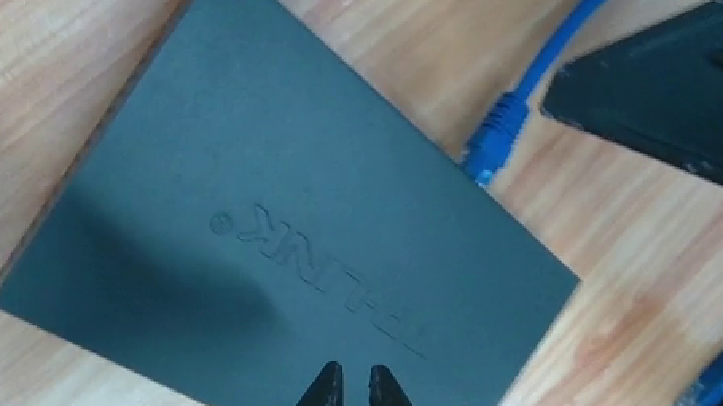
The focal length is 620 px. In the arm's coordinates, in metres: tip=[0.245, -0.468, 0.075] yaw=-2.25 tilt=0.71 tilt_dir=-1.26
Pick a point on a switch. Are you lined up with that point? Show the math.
Switch: at (271, 144)
Where the gripper would land, going straight down: (302, 329)
Offset right in the image ≈ -0.009 m
Offset up in the image ≈ 0.052 m
Image right, in the arm's axes = (cos(yaw), sin(yaw)) = (cos(-2.25), sin(-2.25)) = (-0.628, -0.778)
Image up, in the arm's axes = (-sin(yaw), cos(yaw)) = (0.778, -0.628)
Move = offset right * image right + offset up * image up = -0.009 * (-0.628, -0.778) + 0.052 * (0.778, -0.628) = (0.046, -0.026) m
New position = tip + move = (0.245, -0.468) + (0.046, -0.026) = (0.291, -0.494) m
Distance to move = sqrt(0.046^2 + (-0.026)^2) = 0.053 m
Lined up (within 0.02 m)? 0.053 >= 0.02, so no
